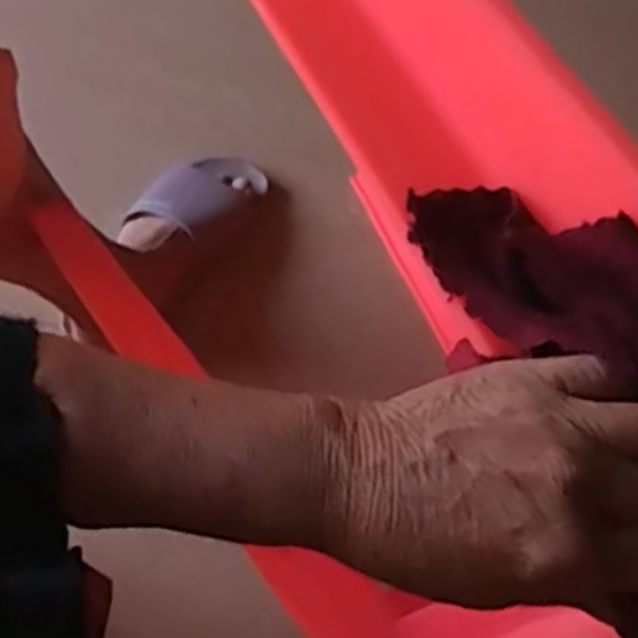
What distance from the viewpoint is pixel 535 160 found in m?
0.36

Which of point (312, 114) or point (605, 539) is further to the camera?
point (312, 114)

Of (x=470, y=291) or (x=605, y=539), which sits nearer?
(x=605, y=539)

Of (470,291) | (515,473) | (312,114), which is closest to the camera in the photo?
(515,473)

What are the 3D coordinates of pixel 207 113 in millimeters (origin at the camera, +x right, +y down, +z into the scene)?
(-116, -213, 934)

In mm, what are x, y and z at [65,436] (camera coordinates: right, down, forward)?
(-80, 37, 286)

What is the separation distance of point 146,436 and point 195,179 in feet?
1.92

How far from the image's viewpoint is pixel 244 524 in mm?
293

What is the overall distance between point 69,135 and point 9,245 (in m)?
0.37

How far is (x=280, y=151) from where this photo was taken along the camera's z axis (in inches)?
36.34

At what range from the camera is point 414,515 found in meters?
0.29

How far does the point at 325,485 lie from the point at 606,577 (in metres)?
0.09

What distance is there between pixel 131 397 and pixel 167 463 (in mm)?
25

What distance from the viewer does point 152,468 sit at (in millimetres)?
288

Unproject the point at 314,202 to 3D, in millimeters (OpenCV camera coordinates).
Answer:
(-5, -118, 914)

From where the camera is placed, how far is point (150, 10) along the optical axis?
2.989 feet

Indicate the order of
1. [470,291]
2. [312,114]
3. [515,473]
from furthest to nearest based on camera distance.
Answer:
[312,114] → [470,291] → [515,473]

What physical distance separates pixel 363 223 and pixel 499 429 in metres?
0.62

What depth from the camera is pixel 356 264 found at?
89.6cm

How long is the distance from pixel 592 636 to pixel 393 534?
154 millimetres

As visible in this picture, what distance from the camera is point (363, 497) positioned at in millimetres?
291

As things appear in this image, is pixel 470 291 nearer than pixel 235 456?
No

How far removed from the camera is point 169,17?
2.993ft
